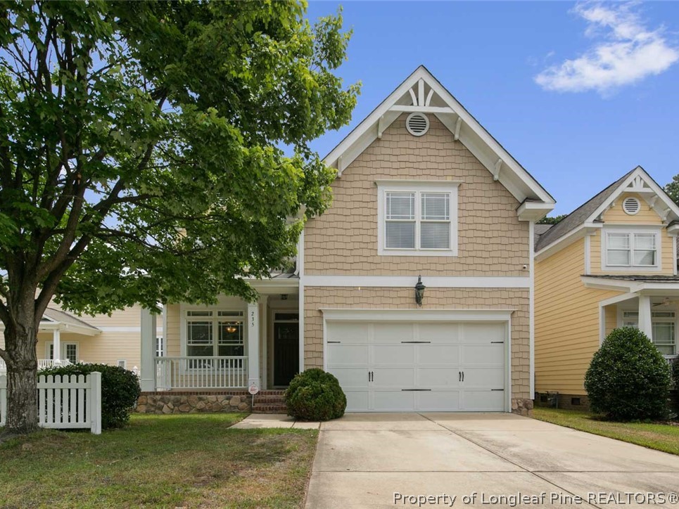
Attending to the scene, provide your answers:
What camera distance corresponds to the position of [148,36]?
23.0 feet

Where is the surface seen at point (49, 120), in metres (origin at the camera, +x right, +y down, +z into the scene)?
(-3.85, -1.78, 6.88)

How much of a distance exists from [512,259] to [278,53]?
331 inches

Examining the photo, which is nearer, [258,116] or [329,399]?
[258,116]

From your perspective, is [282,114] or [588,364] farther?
[588,364]

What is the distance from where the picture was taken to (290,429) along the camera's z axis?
9506 mm

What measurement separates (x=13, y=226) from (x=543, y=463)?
7.41 meters

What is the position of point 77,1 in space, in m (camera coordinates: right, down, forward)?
(-2.96, -2.87, 5.85)

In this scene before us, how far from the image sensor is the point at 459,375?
13.1m

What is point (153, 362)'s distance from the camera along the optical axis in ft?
44.8

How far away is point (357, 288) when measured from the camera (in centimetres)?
1289

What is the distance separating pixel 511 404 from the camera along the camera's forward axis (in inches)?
508

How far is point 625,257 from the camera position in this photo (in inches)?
615

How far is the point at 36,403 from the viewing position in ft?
27.6

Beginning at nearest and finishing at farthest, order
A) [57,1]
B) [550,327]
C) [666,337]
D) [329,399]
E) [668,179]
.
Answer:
[57,1]
[329,399]
[666,337]
[550,327]
[668,179]

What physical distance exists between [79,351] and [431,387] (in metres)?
18.9

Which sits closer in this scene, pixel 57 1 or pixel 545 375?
pixel 57 1

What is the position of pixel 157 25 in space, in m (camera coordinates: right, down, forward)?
(-2.46, -3.09, 6.98)

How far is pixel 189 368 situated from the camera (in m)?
14.4

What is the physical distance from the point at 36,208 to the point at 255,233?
324 centimetres

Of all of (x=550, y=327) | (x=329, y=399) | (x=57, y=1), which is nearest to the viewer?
(x=57, y=1)

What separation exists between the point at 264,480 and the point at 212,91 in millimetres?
5380

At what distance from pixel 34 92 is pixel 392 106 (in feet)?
26.8
